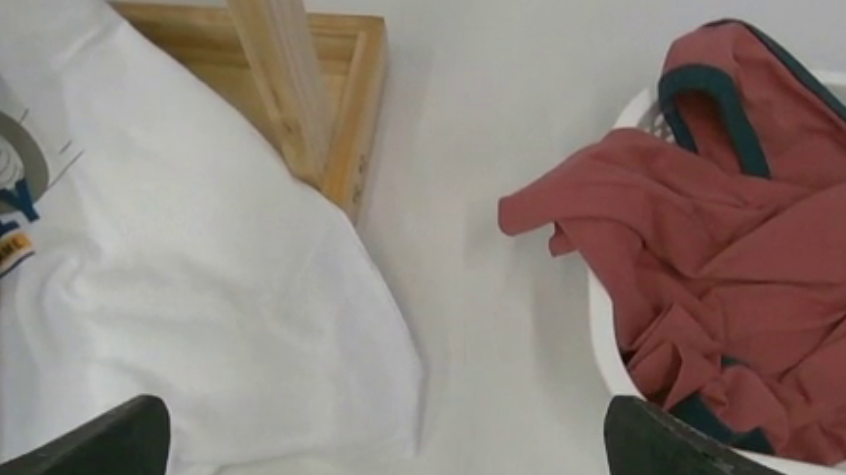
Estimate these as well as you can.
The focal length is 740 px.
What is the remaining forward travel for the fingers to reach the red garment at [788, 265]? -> 20.8 cm
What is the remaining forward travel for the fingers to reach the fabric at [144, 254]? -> 23.6 cm
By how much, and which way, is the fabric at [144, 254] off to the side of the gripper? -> left 15.3 cm
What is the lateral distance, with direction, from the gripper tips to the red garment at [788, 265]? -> right 22.4 cm
